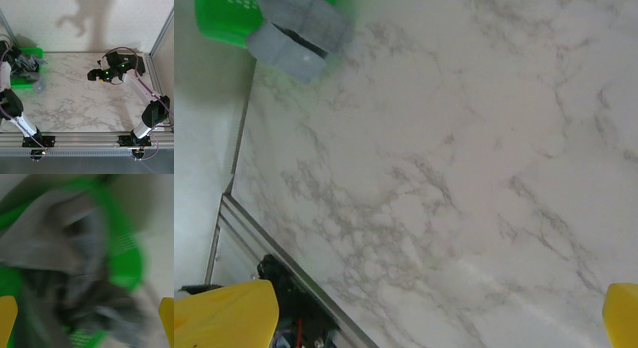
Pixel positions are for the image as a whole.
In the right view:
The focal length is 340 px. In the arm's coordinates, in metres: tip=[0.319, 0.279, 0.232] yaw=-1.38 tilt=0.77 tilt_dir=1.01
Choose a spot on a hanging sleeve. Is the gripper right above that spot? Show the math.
Hanging sleeve: at (294, 22)
Spot straight below the gripper: (597, 229)
Offset right in the image ≈ -0.307 m
Offset up in the image ≈ 0.228 m
Image right, in the arm's axes = (cos(yaw), sin(yaw)) = (cos(-1.38), sin(-1.38)) = (0.190, -0.982)
Image up, in the arm's axes = (-sin(yaw), cos(yaw)) = (0.982, 0.190)
Move = offset right · image right + offset up · image up = -0.307 · (0.190, -0.982) + 0.228 · (0.982, 0.190) = (0.166, 0.345) m
Goal = tip + move = (0.319, 0.279) + (0.166, 0.345) = (0.485, 0.624) m
Distance to move = √(0.166² + 0.345²) = 0.383 m
Lined up (within 0.02 m)? 0.383 ≥ 0.02, so no
